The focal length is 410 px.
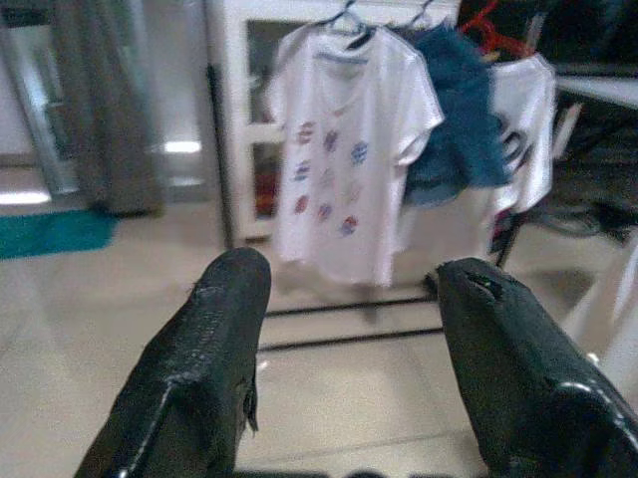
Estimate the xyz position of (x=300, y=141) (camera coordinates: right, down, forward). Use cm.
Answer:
(-5.6, -22.9, 93.7)

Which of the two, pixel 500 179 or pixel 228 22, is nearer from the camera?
pixel 500 179

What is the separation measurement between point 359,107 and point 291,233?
1.205 ft

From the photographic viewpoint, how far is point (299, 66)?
87.7 cm

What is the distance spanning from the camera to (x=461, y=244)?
41.48 inches

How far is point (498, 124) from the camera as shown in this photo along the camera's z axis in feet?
2.88

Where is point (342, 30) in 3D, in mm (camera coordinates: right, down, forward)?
(36, -428, 818)

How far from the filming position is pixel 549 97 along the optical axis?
0.84 meters

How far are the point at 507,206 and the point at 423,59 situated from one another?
0.39m

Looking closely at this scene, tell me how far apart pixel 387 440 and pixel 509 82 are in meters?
0.83

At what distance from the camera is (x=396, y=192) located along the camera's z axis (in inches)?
33.83

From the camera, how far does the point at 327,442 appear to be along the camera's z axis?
35.28 inches

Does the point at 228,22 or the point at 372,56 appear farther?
the point at 228,22

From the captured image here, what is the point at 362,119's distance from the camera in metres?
0.84

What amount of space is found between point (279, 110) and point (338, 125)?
0.16m

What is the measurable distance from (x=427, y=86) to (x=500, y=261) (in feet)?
2.40

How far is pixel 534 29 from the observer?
89.3 centimetres

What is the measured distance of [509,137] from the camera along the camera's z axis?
0.89 metres

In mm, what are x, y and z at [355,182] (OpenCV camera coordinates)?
(69, -129, 906)

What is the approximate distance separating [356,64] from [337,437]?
806 millimetres
